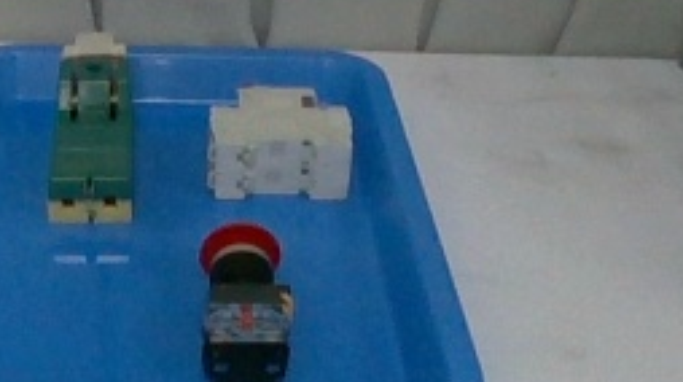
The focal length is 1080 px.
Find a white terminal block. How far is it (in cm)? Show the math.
Pixel: (283, 146)
Edge pixels: (211, 143), (350, 143)
Span in pixels = 350 - 211 = 139 px
Actual span ≈ 7.5 cm
Distance = focal length · actual span / span in pixels = 1080 · 7.5 / 139 = 58.3 cm
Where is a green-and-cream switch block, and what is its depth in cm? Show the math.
Pixel: (95, 135)
Edge pixels: (55, 131), (133, 131)
Span in pixels = 133 - 55 = 78 px
Actual span ≈ 4.2 cm
Distance = focal length · actual span / span in pixels = 1080 · 4.2 / 78 = 58.2 cm
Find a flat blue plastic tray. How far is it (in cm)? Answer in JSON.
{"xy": [4, 297], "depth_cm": 51.1}
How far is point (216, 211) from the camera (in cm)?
57.6
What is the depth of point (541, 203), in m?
0.59
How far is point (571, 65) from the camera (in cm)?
74.1
